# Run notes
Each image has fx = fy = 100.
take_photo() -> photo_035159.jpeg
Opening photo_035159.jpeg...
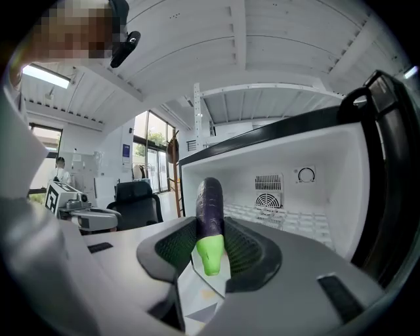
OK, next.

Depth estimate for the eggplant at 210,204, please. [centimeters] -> approximately 11.5cm
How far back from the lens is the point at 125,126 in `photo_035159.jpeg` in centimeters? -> approximately 274.1cm
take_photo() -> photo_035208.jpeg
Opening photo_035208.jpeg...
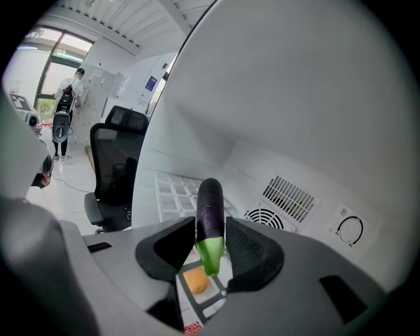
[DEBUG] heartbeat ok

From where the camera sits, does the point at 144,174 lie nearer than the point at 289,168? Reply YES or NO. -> NO
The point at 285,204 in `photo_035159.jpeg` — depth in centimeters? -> approximately 24.7cm
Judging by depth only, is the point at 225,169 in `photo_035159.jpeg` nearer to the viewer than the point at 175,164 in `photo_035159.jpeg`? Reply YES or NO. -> YES
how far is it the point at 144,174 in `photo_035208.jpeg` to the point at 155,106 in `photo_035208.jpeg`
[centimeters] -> approximately 13.4cm
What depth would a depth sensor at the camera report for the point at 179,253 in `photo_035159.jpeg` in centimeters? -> approximately 7.2cm
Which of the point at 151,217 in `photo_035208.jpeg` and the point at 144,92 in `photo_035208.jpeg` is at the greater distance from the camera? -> the point at 144,92 in `photo_035208.jpeg`
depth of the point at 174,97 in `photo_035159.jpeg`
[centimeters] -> approximately 148.8cm
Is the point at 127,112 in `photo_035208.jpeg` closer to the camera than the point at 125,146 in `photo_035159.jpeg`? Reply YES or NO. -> YES
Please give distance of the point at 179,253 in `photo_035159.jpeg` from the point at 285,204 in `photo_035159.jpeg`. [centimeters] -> approximately 30.9cm
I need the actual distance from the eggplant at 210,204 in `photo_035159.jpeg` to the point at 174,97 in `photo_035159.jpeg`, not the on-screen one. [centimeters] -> approximately 198.5cm
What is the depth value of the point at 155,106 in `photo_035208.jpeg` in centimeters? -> approximately 14.4cm
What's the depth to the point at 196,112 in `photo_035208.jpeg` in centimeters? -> approximately 16.7cm
